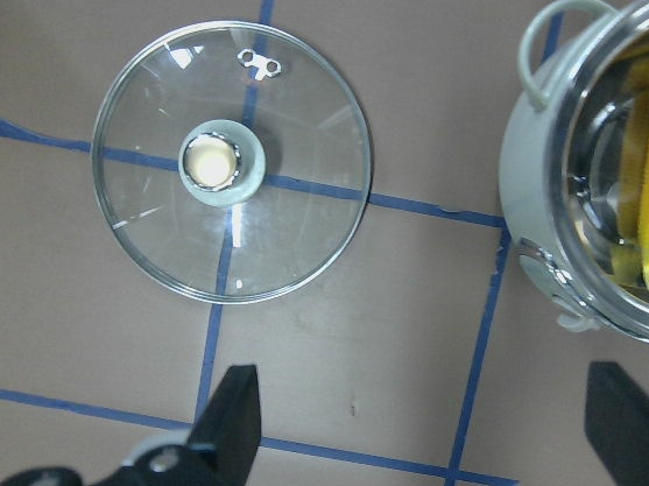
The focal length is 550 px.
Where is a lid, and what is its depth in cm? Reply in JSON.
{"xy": [231, 146], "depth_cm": 40.8}
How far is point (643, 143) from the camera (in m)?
0.416
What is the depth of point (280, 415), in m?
0.495
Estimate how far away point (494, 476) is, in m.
0.501
